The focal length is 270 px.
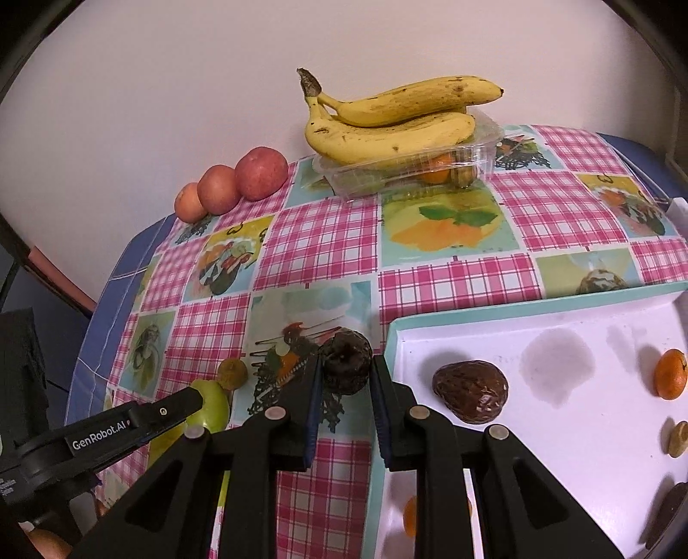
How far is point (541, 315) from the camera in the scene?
126 mm

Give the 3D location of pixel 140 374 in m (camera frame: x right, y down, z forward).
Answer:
(-0.248, 0.096, 0.244)

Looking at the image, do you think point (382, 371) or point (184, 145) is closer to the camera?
point (382, 371)

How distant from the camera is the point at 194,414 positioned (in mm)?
154

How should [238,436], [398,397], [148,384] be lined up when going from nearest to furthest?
[238,436]
[398,397]
[148,384]

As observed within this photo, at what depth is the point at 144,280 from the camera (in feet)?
1.159

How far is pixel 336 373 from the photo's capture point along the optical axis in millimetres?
117

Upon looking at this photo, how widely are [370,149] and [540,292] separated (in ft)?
0.563

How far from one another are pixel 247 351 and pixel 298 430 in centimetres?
15.3

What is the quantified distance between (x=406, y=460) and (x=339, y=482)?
0.099 m

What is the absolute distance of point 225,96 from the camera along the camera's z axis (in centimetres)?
27.6

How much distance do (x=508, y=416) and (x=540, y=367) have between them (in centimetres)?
3.7

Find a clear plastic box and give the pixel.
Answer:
(482, 148)

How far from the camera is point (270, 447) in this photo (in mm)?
62

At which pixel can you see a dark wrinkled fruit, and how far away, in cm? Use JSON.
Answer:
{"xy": [346, 360], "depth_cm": 11.9}

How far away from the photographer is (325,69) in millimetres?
246

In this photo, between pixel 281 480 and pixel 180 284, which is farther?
pixel 180 284

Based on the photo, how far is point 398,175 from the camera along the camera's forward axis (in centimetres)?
21.2

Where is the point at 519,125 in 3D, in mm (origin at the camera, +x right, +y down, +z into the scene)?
(246, -237, 247)

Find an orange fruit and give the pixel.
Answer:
(671, 373)
